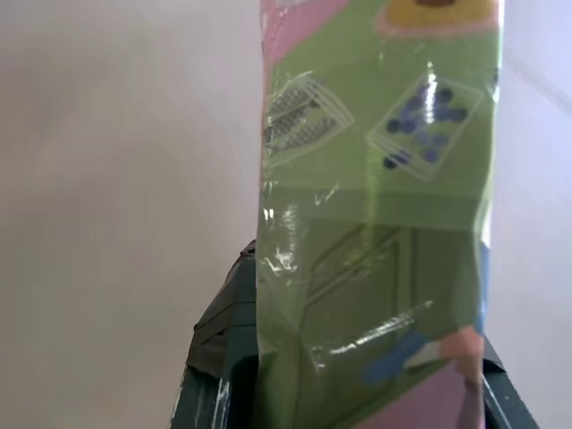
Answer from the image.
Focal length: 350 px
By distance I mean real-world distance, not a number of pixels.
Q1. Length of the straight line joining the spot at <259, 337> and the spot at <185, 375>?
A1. 1.5 centimeters

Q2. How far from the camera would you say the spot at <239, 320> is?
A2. 6.4 centimeters

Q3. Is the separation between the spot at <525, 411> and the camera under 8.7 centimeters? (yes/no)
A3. Yes

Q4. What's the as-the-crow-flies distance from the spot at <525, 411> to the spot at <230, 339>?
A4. 4.9 centimeters

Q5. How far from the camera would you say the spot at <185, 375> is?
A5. 6.1 centimeters

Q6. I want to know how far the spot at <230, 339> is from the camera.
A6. 6.1 centimeters

